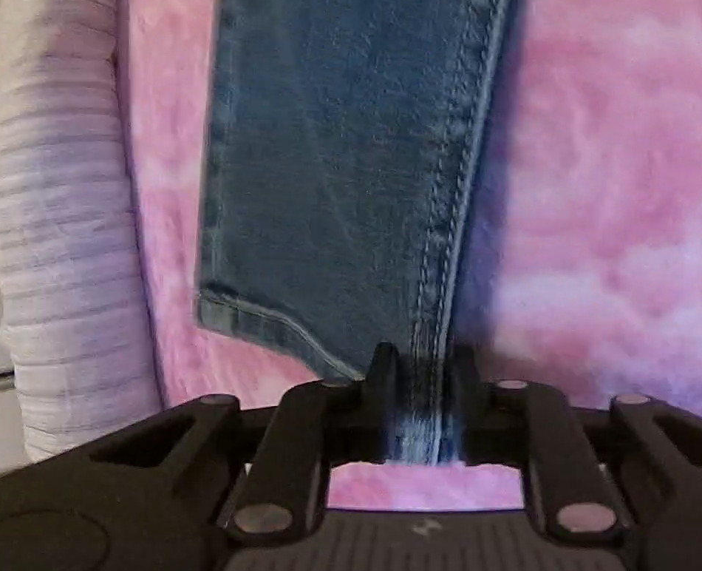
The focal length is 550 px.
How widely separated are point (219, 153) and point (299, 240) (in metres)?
0.060

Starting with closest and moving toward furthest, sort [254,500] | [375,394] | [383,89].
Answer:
[254,500] < [375,394] < [383,89]

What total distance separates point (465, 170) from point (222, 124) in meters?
0.115

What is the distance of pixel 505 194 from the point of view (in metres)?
0.132

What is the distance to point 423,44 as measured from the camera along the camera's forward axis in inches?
5.35

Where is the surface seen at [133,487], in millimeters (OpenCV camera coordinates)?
(-31, 28, 69)

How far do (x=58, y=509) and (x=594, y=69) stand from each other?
0.430ft

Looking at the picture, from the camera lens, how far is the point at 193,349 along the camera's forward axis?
0.984 ft

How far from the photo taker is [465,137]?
13.2cm

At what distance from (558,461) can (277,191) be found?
14.1 cm

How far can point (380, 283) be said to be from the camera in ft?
0.516

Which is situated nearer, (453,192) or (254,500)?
(254,500)

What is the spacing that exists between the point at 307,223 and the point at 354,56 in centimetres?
5.6

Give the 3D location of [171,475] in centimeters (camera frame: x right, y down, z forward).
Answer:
(-2.6, 2.7, 7.2)

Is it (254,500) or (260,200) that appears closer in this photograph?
(254,500)

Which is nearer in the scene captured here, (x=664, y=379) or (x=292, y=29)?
(x=664, y=379)

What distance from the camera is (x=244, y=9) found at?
187 mm

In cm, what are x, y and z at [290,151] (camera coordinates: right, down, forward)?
(-2.1, -4.4, 18.0)

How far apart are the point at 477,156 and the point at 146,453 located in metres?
0.101

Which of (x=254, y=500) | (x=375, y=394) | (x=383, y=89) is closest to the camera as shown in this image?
(x=254, y=500)

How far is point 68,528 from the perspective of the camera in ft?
0.198

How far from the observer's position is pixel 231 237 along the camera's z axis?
0.705 ft

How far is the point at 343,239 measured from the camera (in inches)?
6.58
